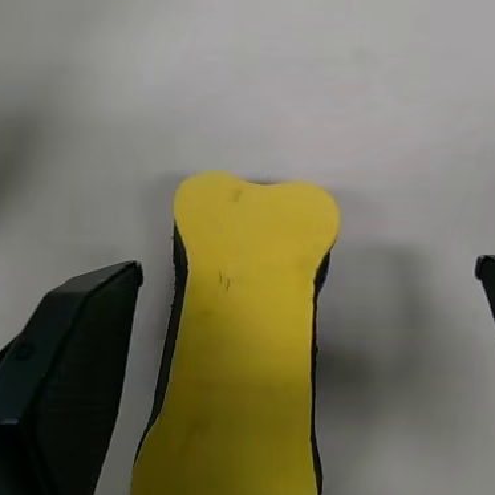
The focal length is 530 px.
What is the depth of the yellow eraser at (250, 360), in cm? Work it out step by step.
True size ≈ 2.9 cm
Edge pixels: (165, 349), (315, 370)
Size in the image = √((315 - 165)² + (370 - 349)²) = 151 px
Depth = focal length × true size / size in the image = 530 × 2.9 / 151 = 10.2 cm
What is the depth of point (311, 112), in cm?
13.6
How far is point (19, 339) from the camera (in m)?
0.070
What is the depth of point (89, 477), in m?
0.077
